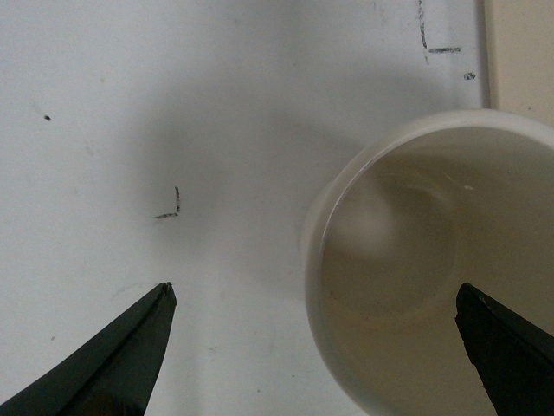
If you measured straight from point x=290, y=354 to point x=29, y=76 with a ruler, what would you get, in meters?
0.196
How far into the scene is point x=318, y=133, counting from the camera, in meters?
0.179
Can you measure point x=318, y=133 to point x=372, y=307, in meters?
0.093
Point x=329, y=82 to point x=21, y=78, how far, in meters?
0.159
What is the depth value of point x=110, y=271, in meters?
0.174
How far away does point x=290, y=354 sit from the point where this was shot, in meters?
0.177
